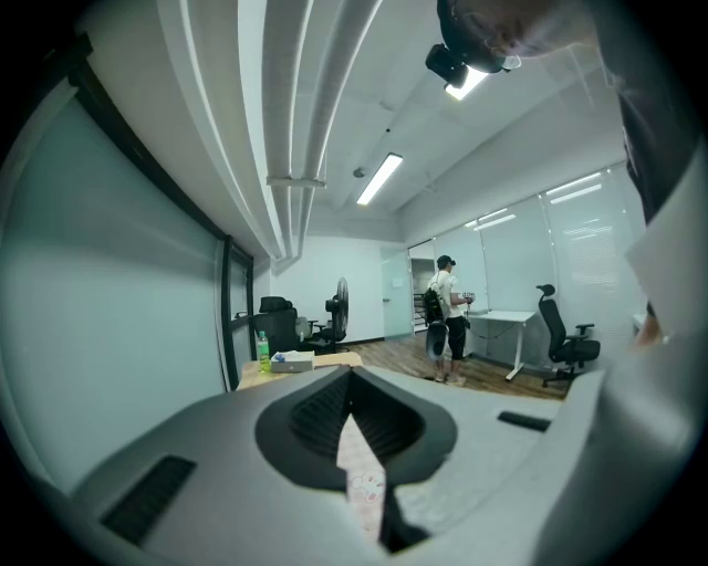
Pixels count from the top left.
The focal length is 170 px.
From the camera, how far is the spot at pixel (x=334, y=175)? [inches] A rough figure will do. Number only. 102
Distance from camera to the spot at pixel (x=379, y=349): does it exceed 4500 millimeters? No.
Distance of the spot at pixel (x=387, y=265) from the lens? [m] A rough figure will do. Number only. 3.82
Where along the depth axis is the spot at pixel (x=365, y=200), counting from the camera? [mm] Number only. 2619
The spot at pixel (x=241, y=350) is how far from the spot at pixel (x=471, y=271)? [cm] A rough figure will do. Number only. 359
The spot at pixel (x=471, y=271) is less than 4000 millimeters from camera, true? Yes.
